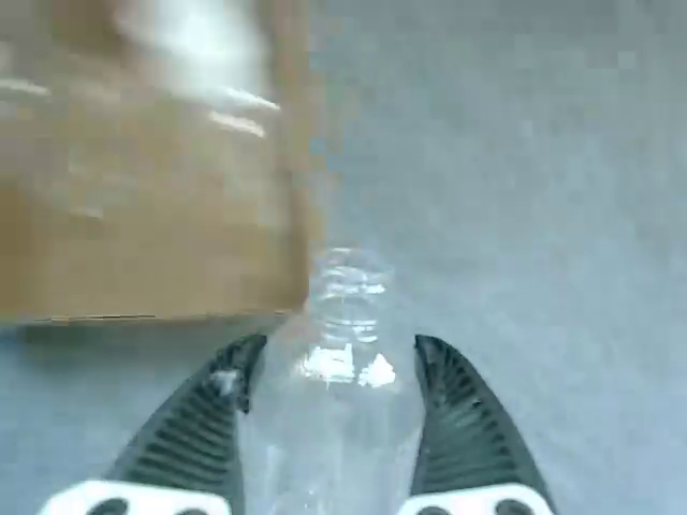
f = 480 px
true distance the spot at pixel (158, 26) to the spot at pixel (587, 217)	0.253 meters
the spot at pixel (565, 494) distance from lens	0.243 meters
camera-to-spot at pixel (158, 26) distance	0.256 meters
camera-to-spot at pixel (339, 19) distance	0.272 meters
the spot at pixel (482, 135) depth from viewpoint	0.270 meters
the spot at pixel (203, 353) camera range	0.241 meters
